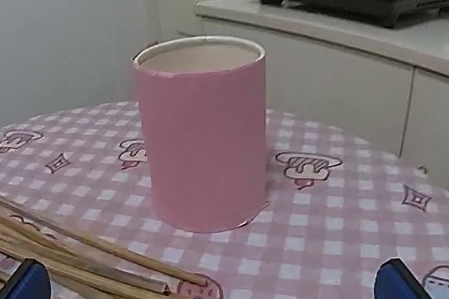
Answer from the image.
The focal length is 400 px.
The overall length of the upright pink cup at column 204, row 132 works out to 132 millimetres.
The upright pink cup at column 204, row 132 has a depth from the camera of 220 millimetres.
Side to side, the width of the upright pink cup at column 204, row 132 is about 76 millimetres.
